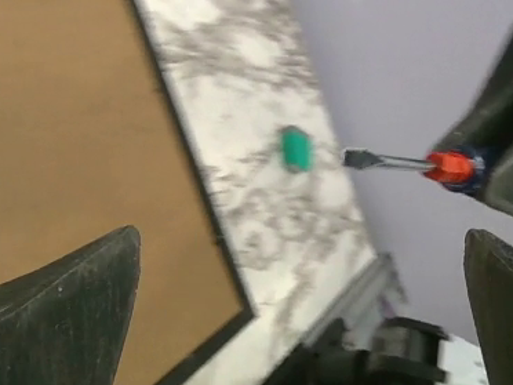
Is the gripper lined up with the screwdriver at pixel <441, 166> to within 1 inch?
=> no
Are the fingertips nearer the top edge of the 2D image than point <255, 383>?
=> yes
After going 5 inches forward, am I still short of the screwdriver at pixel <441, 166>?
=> no
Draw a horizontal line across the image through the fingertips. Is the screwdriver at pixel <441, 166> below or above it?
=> above
